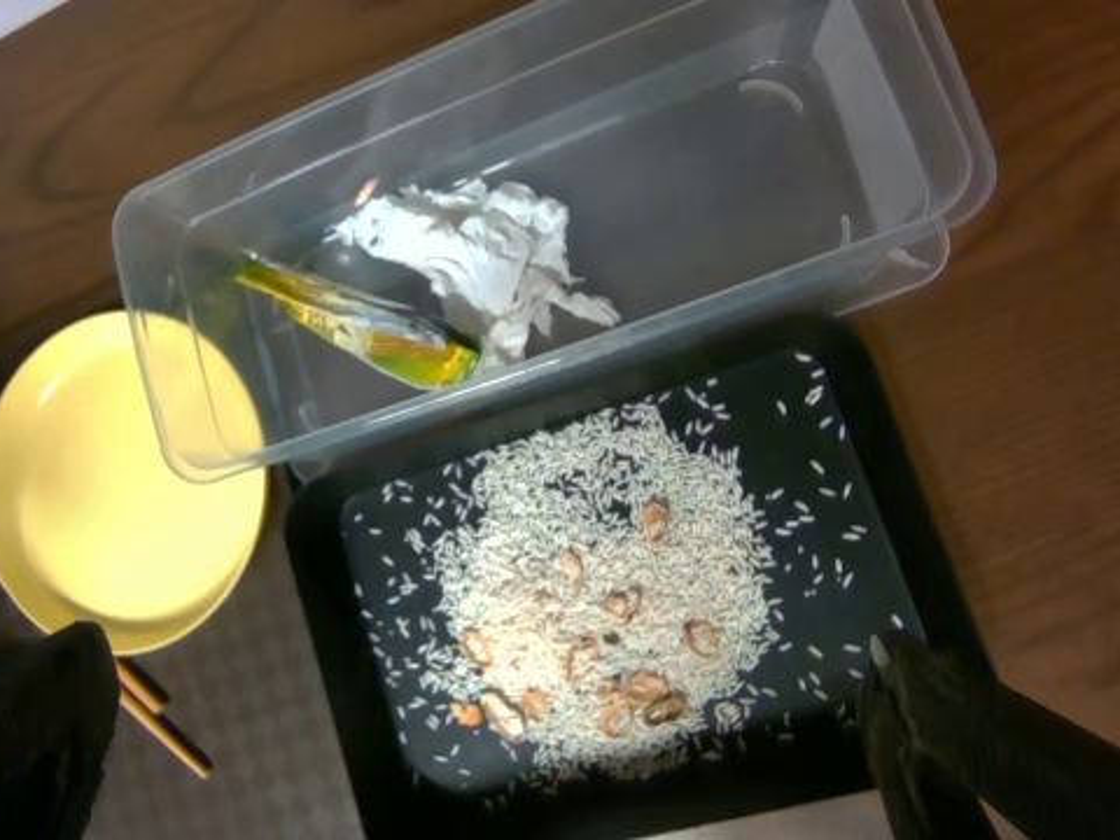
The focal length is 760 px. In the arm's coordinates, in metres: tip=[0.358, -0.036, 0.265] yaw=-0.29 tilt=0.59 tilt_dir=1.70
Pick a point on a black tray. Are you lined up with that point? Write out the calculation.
Black tray: at (885, 537)
Going straight down, the gripper lands at: (631, 550)
Offset right in the image ≈ 0.108 m
Offset up in the image ≈ 0.007 m
Image right, in the arm's axes = (cos(yaw), sin(yaw)) = (cos(-0.29), sin(-0.29)) = (0.958, -0.286)
Image up, in the arm's axes = (-sin(yaw), cos(yaw)) = (0.286, 0.958)
Move = offset right × image right + offset up × image up = 0.108 × (0.958, -0.286) + 0.007 × (0.286, 0.958) = (0.105, -0.024) m
Goal = tip + move = (0.358, -0.036) + (0.105, -0.024) = (0.463, -0.060) m
Distance to move = √(0.105² + (-0.024)²) = 0.108 m
Lined up (within 0.02 m)? 0.108 ≥ 0.02, so no
